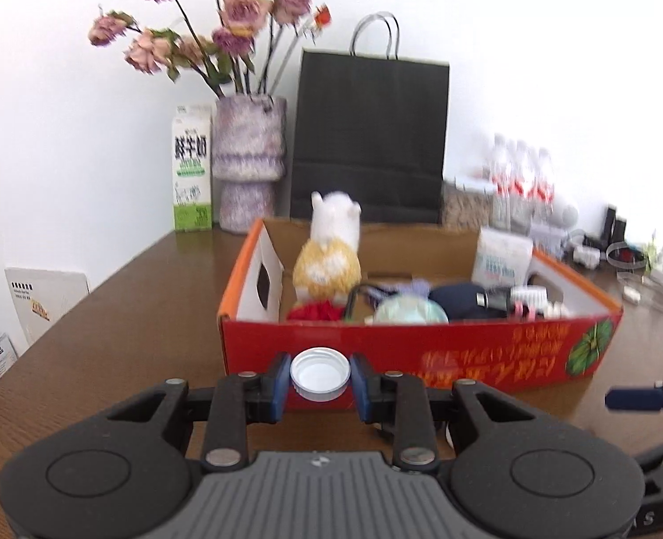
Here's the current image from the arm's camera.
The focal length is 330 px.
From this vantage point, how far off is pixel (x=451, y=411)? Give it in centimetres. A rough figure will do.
Somewhere near 9 centimetres.

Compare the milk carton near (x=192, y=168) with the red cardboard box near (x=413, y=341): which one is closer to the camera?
That's the red cardboard box.

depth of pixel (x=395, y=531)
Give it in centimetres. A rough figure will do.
Looks like 4 centimetres.

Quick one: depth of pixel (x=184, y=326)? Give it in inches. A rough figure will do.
It's 11 inches away.

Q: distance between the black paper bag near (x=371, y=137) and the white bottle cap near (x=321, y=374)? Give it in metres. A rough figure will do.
Around 0.46 metres, point to point.

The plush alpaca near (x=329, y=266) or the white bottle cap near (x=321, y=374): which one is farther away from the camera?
The farther one is the plush alpaca.

